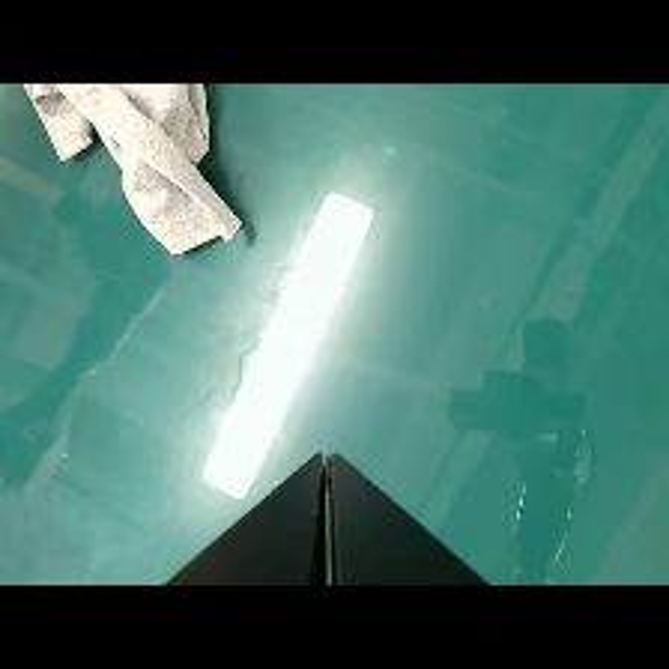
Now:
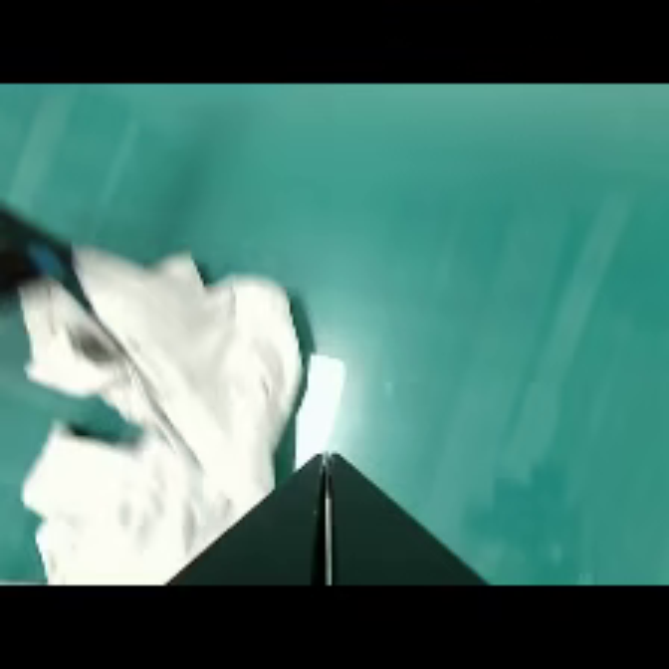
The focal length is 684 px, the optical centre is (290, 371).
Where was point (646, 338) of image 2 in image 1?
out of view
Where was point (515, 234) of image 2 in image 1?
out of view
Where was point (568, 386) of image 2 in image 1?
out of view
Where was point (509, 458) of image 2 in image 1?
[612, 417]
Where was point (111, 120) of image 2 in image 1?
out of view
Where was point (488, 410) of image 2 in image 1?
[598, 356]
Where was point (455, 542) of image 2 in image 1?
[527, 500]
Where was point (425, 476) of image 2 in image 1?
[505, 421]
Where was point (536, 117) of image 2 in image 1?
out of view
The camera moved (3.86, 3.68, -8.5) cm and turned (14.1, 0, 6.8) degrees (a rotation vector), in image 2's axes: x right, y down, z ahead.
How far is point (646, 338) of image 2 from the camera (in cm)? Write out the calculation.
Same point in image 1: out of view, so can't triangulate
Estimated depth ≈ 41.9 cm
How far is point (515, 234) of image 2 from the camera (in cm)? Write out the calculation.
Same point in image 1: out of view, so can't triangulate
Estimated depth ≈ 45.3 cm
